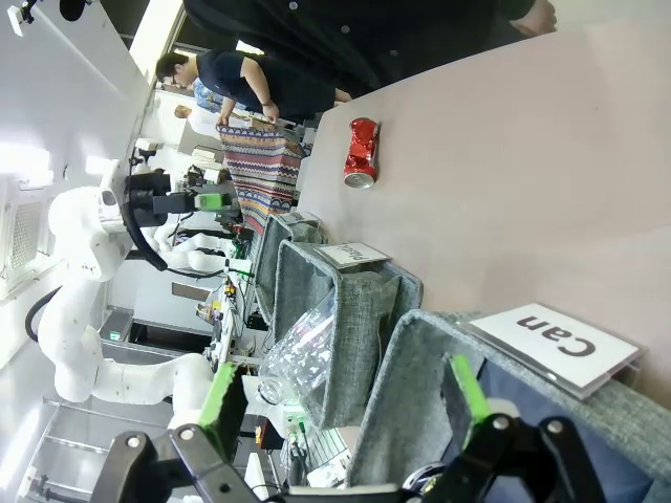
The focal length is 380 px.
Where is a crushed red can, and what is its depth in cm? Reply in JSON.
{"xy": [360, 165], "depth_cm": 62.3}
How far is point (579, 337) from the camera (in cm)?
21.9
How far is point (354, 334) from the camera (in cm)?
43.0
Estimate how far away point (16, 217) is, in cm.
207.7
